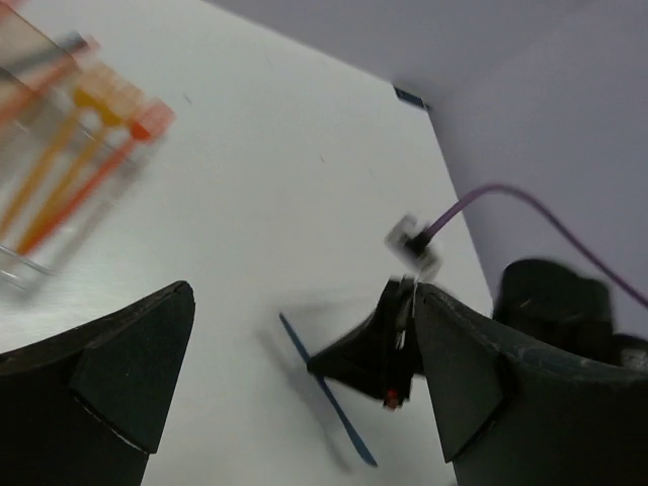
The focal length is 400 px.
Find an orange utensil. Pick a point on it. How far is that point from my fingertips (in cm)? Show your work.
Where the fingertips would meet: pixel (302, 291), depth: about 14.9 cm
Orange utensil: pixel (154, 120), depth: about 34.4 cm
Ahead = object depth - fingertip depth = 34.4 - 14.9 = 19.5 cm
Right of the fingertips: about -13.6 cm
Down from the fingertips: about -12.6 cm
Straight-line distance = sqrt(ahead^2 + right^2 + down^2) = sqrt(19.5^2 + (-13.6)^2 + (-12.6)^2) = 26.9 cm
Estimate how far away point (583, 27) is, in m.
0.740
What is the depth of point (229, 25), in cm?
54.3
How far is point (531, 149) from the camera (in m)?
0.805
